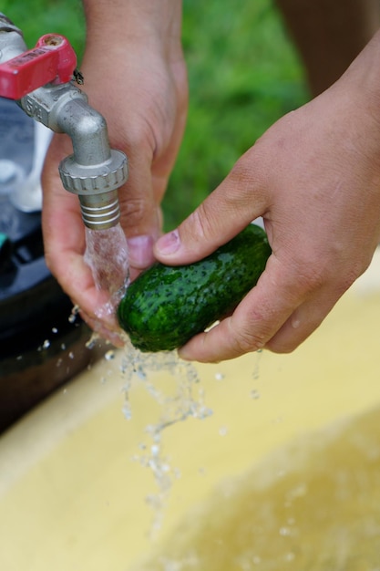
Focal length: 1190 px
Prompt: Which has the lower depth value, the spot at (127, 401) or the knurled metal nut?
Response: Pretty sure it's the knurled metal nut.

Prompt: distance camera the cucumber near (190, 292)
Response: It's about 27.3 inches away.

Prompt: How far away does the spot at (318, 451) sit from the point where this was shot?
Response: 35.9 inches or so.

